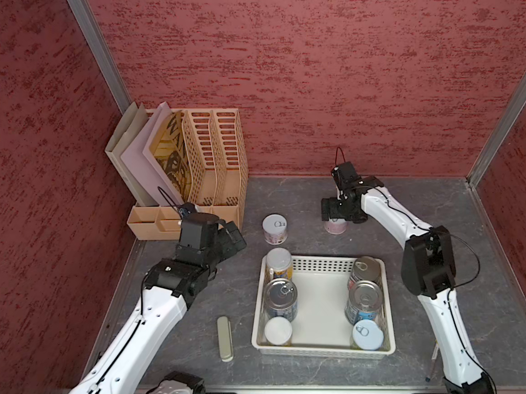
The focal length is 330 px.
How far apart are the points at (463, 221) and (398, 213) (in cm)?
53.3
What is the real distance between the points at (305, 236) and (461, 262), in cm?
49.1
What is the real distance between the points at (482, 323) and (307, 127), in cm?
78.1
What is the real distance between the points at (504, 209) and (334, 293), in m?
0.647
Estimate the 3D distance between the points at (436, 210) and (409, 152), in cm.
22.7
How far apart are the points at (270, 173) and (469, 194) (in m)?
0.752
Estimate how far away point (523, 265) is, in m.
1.005
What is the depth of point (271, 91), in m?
1.000
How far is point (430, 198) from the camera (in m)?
1.178
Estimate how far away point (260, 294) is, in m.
0.846
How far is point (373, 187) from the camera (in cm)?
77.9
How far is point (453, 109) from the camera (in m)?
1.048
